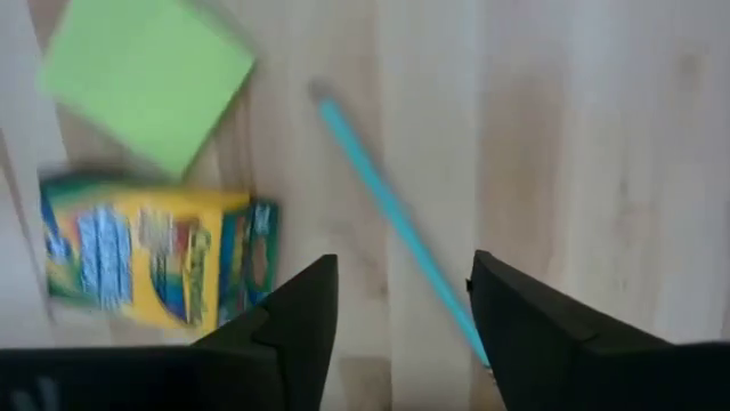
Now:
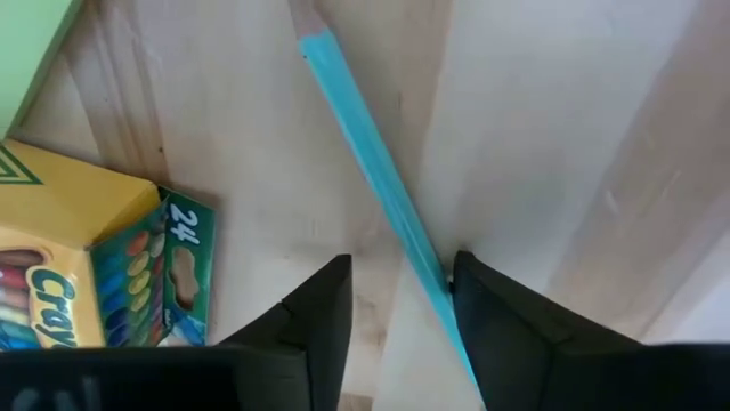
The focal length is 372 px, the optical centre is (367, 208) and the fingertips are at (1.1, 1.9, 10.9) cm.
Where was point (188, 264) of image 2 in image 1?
[262, 248]
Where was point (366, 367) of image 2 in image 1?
[378, 323]
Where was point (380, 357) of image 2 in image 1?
[388, 315]
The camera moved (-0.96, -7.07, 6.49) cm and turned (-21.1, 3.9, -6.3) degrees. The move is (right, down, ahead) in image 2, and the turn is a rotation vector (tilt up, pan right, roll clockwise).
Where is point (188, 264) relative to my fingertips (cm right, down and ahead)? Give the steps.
Same point in image 1: (262, 248)
Lens distortion: small
Without the rotation = (262, 248) rotated by (21.1, -3.9, 6.3) degrees = (233, 94)
Disparity in y = 94 − 264 = -170 px
Pixels from centre = 94 − 208 = -114 px
Depth = (focal length × move down − pixels from centre × move ahead) ÷ disparity = (372 × (-7.07) − (-114) × 6.49) ÷ (-170) = (-2630.04 − (-739.86)) ÷ (-170) = -1890.18 ÷ (-170) = 11.1 cm
Right of the camera = (x − centre x) × depth ÷ focal length = (188 − 367) × 11.1 ÷ 372 = -5.3 cm
Down from the camera = (y − centre y) × depth ÷ focal length = (264 − 208) × 11.1 ÷ 372 = 1.7 cm
From the fingertips = (right, down, depth) − fingertips = (-5.3, 1.7, 11.1) − (1.1, 1.9, 10.9) = (-6.4, -0.2, 0.2) cm
Between the fingers? no
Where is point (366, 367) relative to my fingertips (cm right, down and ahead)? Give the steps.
Same point in image 1: (378, 323)
Lens distortion: small
Without the rotation = (378, 323) rotated by (21.1, -3.9, 6.3) degrees = (348, 182)
Disparity in y = 182 − 367 = -185 px
Pixels from centre = 182 − 208 = -26 px
Depth = (focal length × move down − pixels from centre × move ahead) ÷ disparity = (372 × (-7.07) − (-26) × 6.49) ÷ (-185) = (-2630.04 − (-168.74)) ÷ (-185) = -2461.3 ÷ (-185) = 13.3 cm
Right of the camera = (x − centre x) × depth ÷ focal length = (366 − 367) × 13.3 ÷ 372 = 0.0 cm
Down from the camera = (y − centre y) × depth ÷ focal length = (367 − 208) × 13.3 ÷ 372 = 5.7 cm
From the fingertips = (right, down, depth) − fingertips = (0.0, 5.7, 13.3) − (1.1, 1.9, 10.9) = (-1.1, 3.8, 2.4) cm
Between the fingers? no
